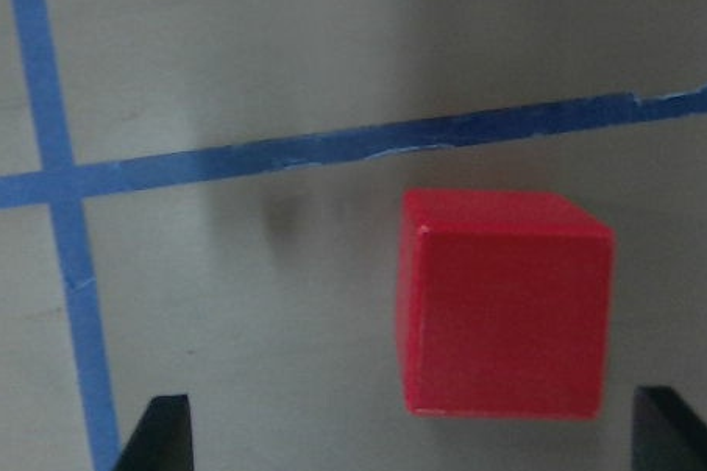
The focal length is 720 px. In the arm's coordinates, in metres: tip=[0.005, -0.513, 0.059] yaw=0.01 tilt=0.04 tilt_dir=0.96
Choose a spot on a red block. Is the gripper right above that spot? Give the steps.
Red block: pixel (504, 270)
Spot straight below the gripper: (400, 376)
Offset right in the picture: about 0.025 m
Offset up in the picture: about 0.027 m
Picture right, in the arm's axes = (cos(yaw), sin(yaw)) = (cos(0.01), sin(0.01)) = (1.000, 0.010)
Picture up, in the arm's axes = (-sin(yaw), cos(yaw)) = (-0.010, 1.000)
Move = offset right * picture right + offset up * picture up = 0.025 * (1.000, 0.010) + 0.027 * (-0.010, 1.000) = (0.025, 0.027) m
Target = tip + move = (0.005, -0.513) + (0.025, 0.027) = (0.030, -0.486) m
Length of the move = sqrt(0.025^2 + 0.027^2) = 0.037 m
Lined up (within 0.02 m)? 0.037 >= 0.02, so no
